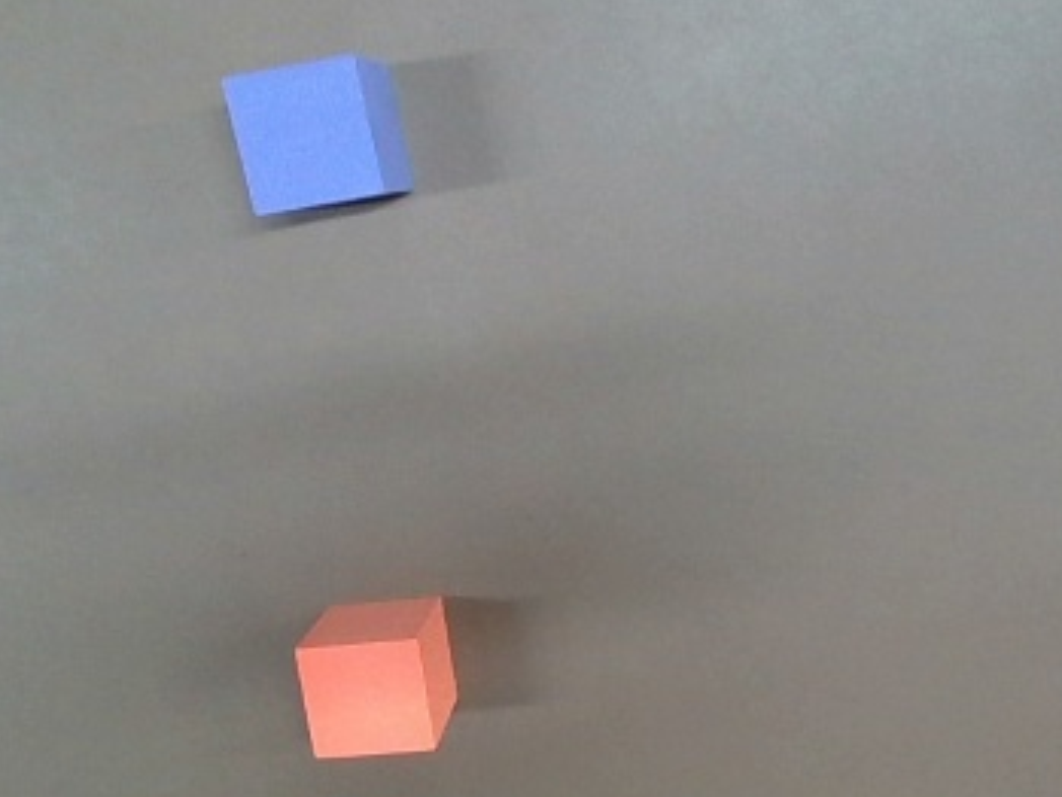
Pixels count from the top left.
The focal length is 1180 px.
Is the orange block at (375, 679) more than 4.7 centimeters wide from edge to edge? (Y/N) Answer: Y
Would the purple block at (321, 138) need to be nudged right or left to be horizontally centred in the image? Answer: right
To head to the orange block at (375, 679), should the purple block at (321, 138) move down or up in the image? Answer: down
